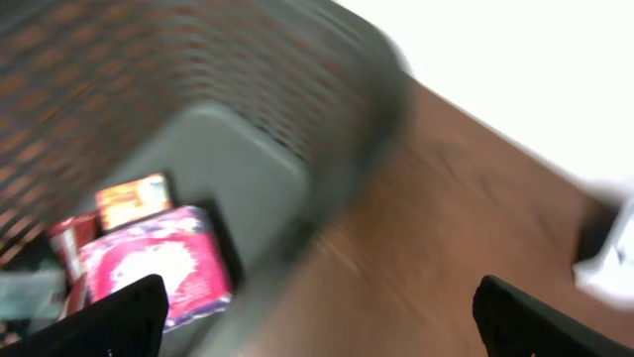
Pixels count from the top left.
### To hold on to the orange packet seen at (134,199) for as long as possible while panning, which way should the camera go, right or left?
left

### Would the NumPy slice img[:, :img.shape[1] // 2] include the pink packet seen at (158,263)?
yes

